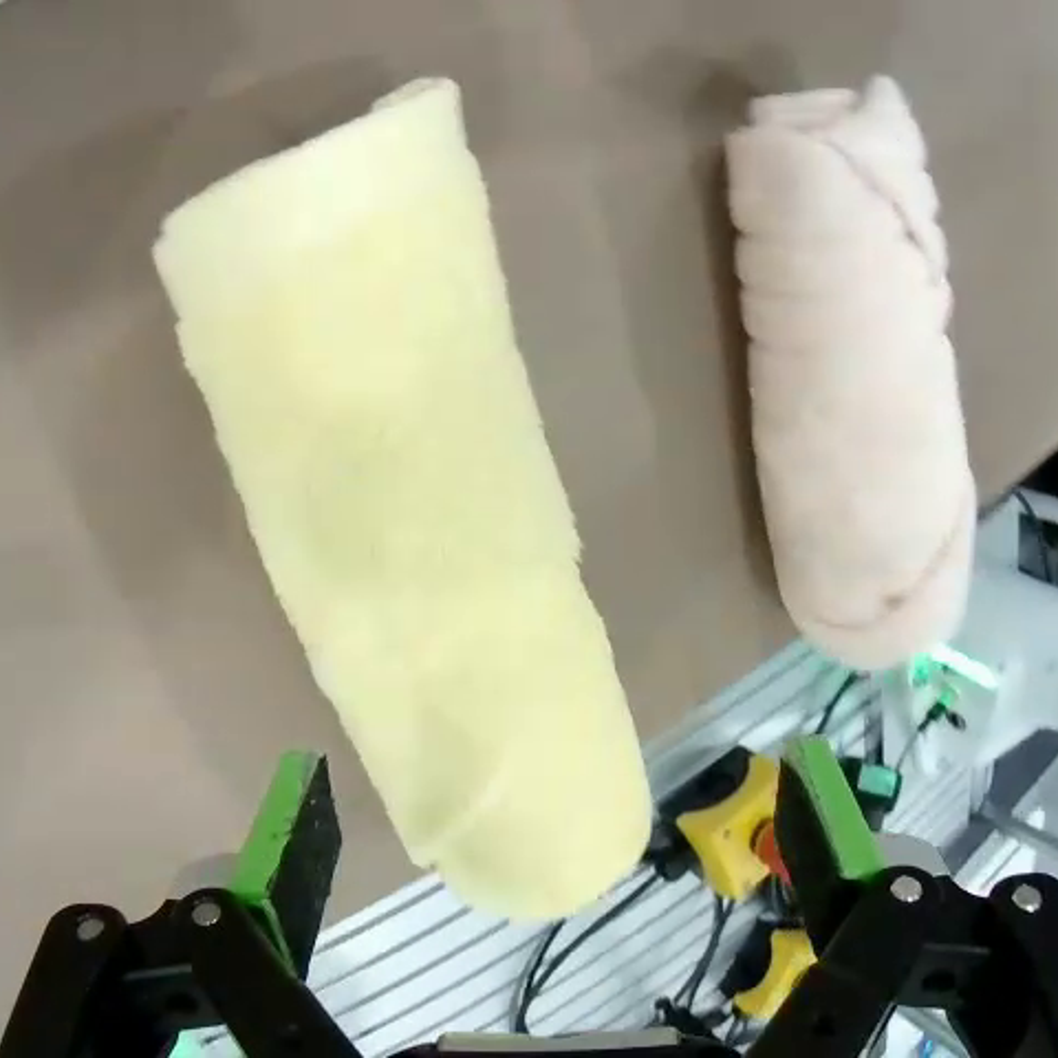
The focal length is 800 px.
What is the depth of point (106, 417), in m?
0.193
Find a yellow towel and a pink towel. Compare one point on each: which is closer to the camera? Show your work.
Yellow towel: pixel (389, 505), depth ≈ 17.1 cm
Pink towel: pixel (854, 373), depth ≈ 25.0 cm
Compare the depths: 17.1 < 25.0
Closer to the camera: yellow towel
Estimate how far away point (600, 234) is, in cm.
25.5
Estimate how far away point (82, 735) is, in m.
0.206
